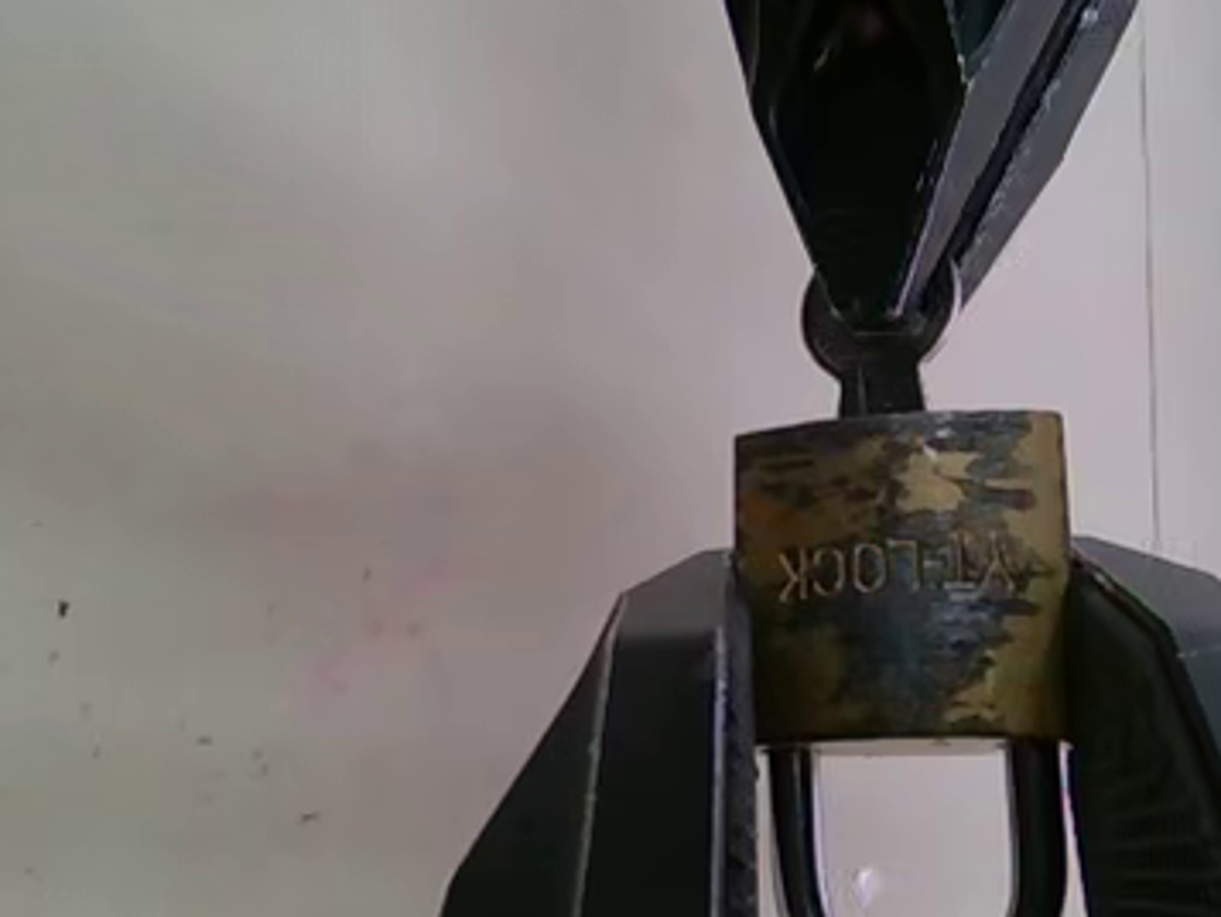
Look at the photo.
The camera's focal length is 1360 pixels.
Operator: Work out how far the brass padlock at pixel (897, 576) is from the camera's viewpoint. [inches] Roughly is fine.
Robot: I'd say 4 in.
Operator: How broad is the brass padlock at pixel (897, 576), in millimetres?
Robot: Probably around 22 mm.
